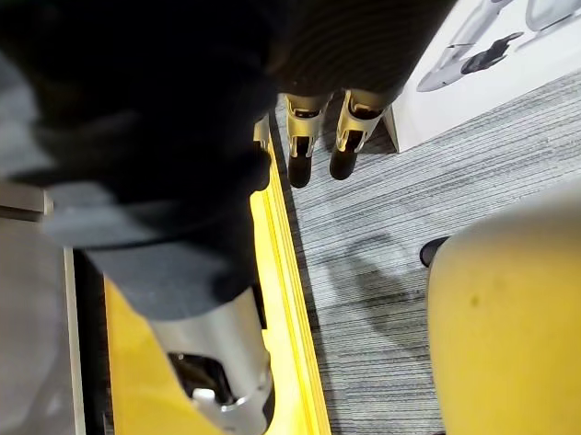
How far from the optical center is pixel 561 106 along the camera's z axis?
449mm

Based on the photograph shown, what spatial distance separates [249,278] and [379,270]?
0.52m

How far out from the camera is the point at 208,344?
73 mm

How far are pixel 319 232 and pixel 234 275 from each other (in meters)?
0.54

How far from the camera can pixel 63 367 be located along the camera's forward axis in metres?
0.71

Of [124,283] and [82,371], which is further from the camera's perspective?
[82,371]

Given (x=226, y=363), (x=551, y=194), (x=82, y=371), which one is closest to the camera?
(x=226, y=363)

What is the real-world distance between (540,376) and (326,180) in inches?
20.78

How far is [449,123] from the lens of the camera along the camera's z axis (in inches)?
20.29

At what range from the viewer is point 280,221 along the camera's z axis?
47.5 cm

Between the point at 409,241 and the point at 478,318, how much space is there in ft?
1.37

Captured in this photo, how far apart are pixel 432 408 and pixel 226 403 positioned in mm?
558

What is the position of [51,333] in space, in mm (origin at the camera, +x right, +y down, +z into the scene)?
(-646, 313, 711)

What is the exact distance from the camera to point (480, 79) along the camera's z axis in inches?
16.40

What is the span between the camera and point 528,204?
13.6 cm

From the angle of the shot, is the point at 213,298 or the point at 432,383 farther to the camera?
the point at 432,383

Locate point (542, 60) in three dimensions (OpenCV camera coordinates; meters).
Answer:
(0.355, -0.221, 0.403)

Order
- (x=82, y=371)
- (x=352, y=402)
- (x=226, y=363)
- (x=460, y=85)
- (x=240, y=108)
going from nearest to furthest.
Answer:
1. (x=240, y=108)
2. (x=226, y=363)
3. (x=460, y=85)
4. (x=352, y=402)
5. (x=82, y=371)

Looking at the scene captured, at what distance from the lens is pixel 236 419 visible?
8.8cm

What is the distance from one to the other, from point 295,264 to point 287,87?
40.8 centimetres

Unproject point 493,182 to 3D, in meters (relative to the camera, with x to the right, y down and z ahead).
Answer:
(0.339, -0.058, 0.477)

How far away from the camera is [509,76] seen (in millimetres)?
426

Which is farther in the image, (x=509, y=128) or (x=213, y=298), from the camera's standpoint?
(x=509, y=128)
